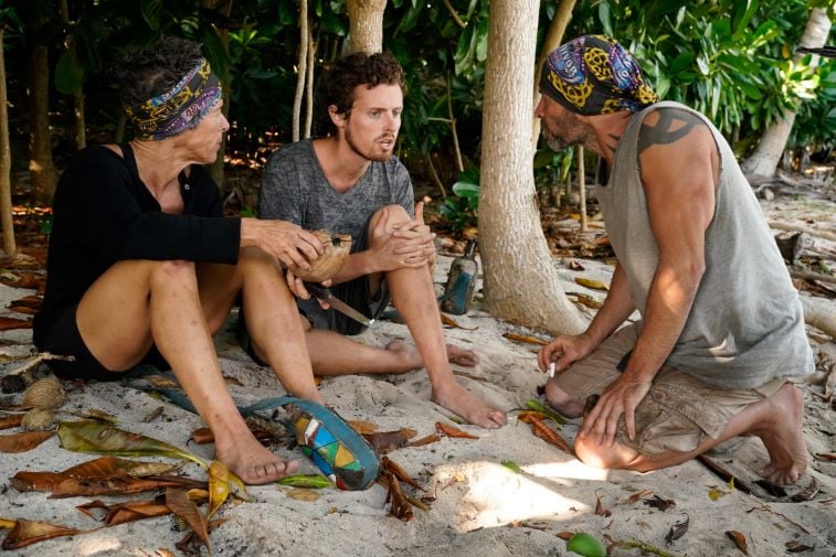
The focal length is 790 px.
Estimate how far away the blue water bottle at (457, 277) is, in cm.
365.6
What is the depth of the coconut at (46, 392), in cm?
223.0
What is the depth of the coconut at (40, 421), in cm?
210.7
